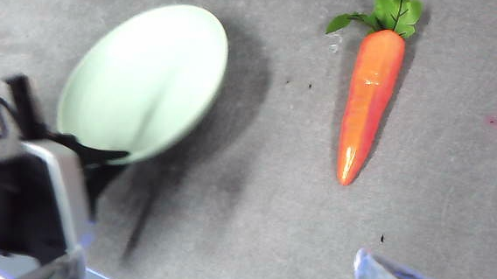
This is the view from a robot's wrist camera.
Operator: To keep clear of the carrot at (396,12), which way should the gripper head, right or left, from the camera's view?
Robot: left
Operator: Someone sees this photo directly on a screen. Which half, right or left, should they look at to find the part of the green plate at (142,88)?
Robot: left
